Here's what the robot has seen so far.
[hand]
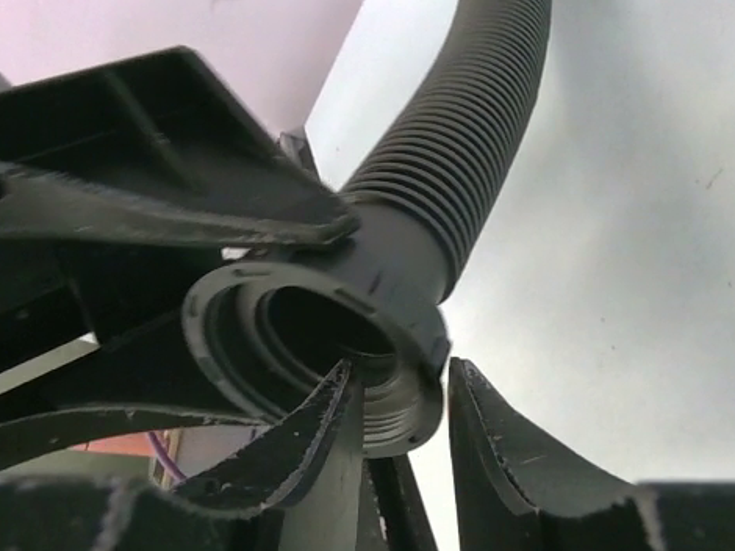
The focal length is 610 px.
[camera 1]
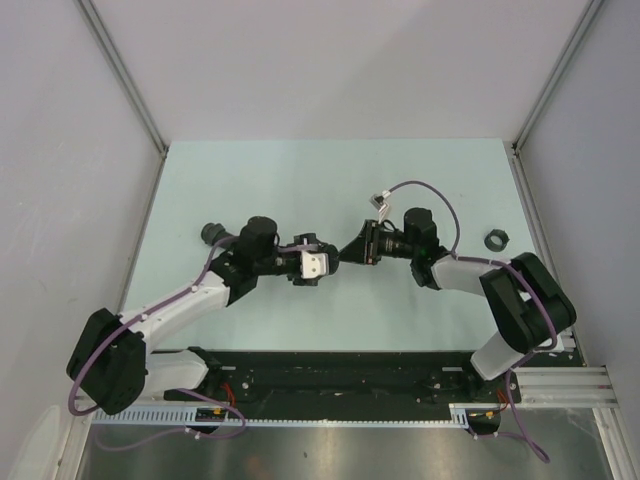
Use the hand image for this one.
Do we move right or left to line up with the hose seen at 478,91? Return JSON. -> {"estimate": "right"}
